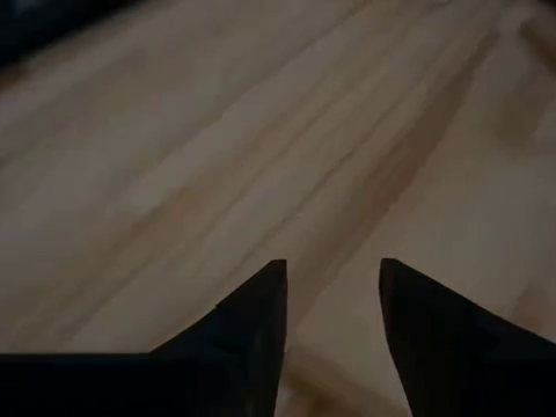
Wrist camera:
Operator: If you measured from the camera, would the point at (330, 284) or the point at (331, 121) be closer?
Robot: The point at (330, 284) is closest.
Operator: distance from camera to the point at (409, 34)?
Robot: The camera is 374 mm from the point at (409, 34).
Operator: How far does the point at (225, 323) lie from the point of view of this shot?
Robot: Its depth is about 68 mm.
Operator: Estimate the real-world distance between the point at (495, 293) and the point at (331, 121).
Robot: 178 mm
